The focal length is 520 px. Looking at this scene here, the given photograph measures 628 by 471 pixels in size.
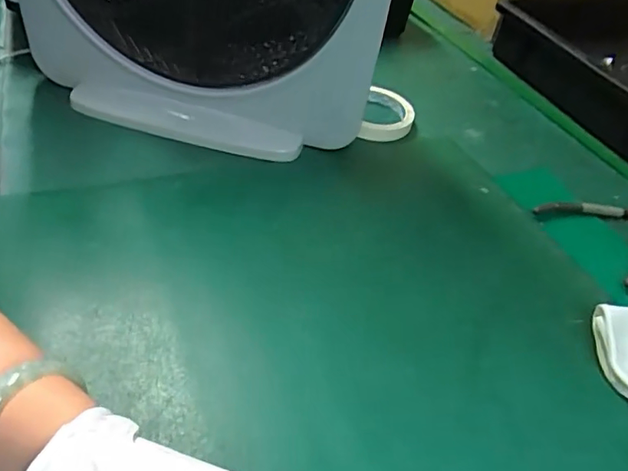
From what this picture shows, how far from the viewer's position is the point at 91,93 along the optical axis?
56.1 cm

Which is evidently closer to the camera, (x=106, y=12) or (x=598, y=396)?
(x=598, y=396)

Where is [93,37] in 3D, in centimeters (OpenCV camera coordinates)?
(-21.9, -19.8, 51.0)

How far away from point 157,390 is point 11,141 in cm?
30.1

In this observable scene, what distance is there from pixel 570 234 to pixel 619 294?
0.245 ft

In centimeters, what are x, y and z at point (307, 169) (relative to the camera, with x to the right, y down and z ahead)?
(-0.7, -6.8, 53.7)

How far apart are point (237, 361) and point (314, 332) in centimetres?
6.4

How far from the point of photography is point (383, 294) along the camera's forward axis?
0.436 meters

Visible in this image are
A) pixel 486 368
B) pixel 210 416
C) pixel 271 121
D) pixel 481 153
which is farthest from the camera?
pixel 481 153

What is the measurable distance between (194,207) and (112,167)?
9.4 cm

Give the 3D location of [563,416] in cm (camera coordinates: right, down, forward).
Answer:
(17.5, 12.7, 37.9)

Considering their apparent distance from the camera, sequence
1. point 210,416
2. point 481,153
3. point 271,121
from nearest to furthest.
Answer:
point 210,416
point 271,121
point 481,153

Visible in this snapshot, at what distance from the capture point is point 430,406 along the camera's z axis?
36.9 centimetres

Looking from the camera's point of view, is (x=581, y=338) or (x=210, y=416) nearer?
(x=210, y=416)

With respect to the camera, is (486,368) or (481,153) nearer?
(486,368)

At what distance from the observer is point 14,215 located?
432mm

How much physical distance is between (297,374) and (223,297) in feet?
0.297

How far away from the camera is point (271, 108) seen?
529mm

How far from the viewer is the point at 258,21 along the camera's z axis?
46.9cm

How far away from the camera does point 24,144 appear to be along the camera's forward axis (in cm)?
48.4

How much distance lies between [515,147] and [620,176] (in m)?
0.113

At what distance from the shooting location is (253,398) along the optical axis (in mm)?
352

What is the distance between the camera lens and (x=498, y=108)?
2.206 ft
